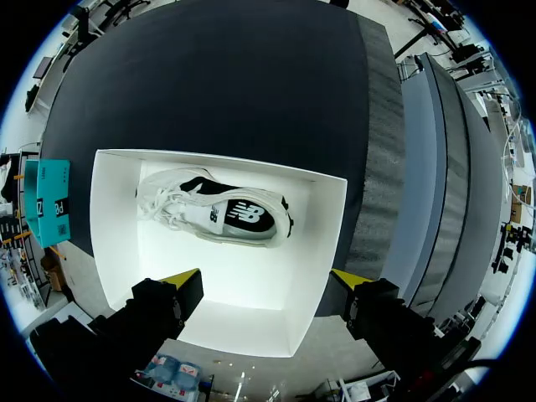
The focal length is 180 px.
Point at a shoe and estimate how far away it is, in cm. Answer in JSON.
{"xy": [187, 200], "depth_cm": 24.3}
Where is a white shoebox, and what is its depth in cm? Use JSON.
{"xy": [255, 310], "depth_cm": 35.0}
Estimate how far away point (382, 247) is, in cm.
35.5
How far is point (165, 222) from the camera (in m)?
0.245
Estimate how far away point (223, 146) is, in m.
0.318
